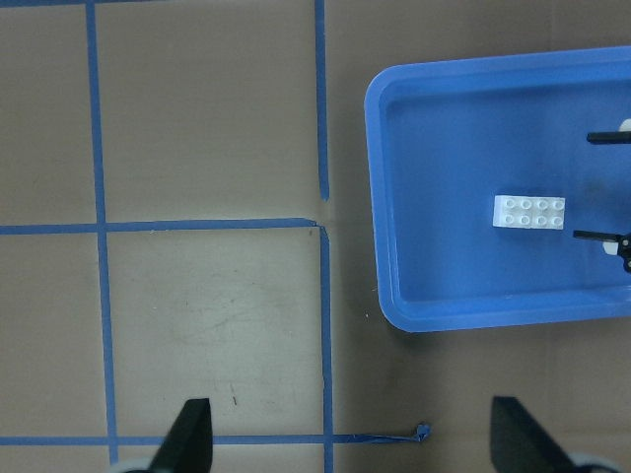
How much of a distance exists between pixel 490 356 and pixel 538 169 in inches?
8.07

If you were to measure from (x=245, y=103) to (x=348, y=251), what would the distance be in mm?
191

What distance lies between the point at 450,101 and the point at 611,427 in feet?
1.29

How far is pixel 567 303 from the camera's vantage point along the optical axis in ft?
1.54

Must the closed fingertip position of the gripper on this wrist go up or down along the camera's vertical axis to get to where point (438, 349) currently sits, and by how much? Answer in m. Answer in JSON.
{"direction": "down", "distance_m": 0.063}

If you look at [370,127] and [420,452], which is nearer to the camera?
[370,127]

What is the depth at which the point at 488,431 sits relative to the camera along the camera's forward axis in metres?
0.50

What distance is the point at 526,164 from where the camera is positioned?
1.574ft

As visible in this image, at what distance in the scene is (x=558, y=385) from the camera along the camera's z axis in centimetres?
49.5

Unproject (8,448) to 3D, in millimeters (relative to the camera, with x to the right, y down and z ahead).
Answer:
(-350, 238, 513)

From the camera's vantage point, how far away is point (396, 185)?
48.4 cm

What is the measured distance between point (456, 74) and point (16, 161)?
18.50 inches

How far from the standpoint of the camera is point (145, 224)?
49.4 centimetres

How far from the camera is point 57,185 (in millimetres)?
493

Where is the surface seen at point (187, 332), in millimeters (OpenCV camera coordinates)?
(-142, 103, 500)

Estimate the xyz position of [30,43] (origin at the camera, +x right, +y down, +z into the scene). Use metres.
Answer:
(-0.306, -0.207, 0.483)

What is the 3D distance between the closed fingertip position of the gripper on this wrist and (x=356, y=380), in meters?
0.35

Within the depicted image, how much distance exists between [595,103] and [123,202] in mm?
508

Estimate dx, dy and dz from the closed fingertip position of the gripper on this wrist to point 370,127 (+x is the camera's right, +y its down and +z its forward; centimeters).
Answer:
(3.9, -16.7, 29.1)

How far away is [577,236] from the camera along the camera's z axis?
47.6 centimetres

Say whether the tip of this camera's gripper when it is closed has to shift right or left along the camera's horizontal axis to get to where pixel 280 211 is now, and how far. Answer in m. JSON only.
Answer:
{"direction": "left", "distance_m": 0.053}

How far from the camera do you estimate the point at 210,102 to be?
0.48 metres

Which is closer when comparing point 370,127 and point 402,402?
point 370,127

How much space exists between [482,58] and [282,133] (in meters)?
0.21
